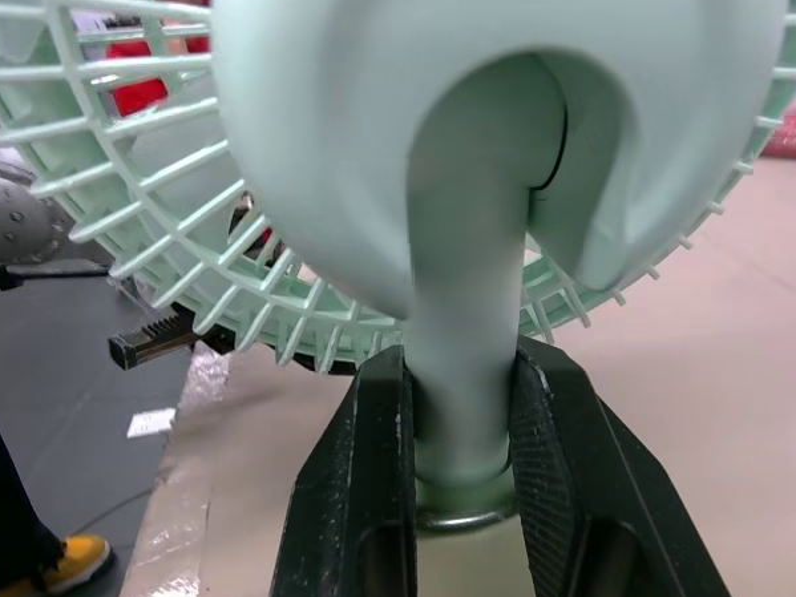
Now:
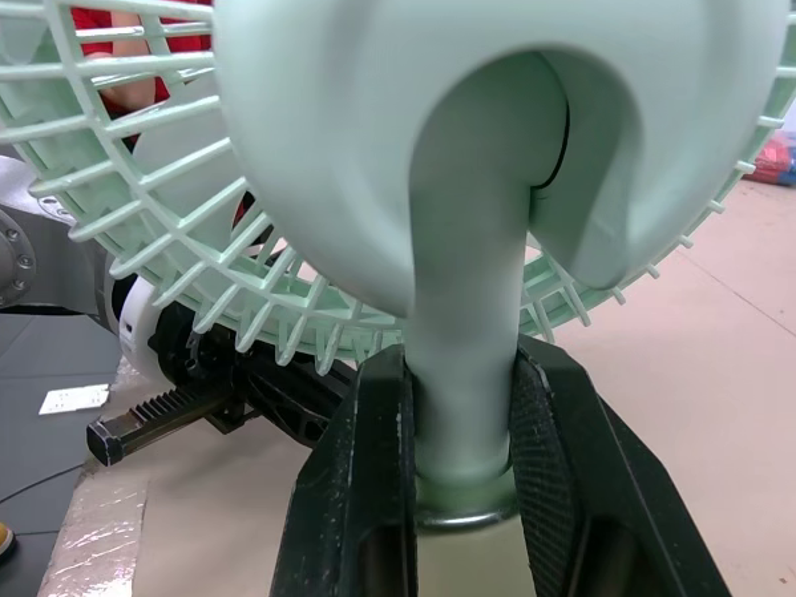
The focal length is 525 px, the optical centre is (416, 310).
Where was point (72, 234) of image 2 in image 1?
moved
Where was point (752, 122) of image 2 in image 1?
on the gripper
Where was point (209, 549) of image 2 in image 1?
[263, 544]
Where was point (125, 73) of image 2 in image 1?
on the gripper
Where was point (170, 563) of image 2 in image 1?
[230, 556]
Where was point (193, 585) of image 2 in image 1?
[250, 575]
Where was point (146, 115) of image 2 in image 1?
on the gripper
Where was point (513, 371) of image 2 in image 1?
on the gripper
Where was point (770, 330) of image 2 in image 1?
out of view
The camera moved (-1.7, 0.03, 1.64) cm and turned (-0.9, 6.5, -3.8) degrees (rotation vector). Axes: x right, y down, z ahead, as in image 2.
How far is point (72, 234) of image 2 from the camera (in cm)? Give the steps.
Same point in image 1: it moved, so can't triangulate
Depth by eye: about 7.7 cm
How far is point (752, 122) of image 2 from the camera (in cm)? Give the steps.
Same point in image 1: it moves with the camera, so can't triangulate
Depth by eye: about 5.6 cm
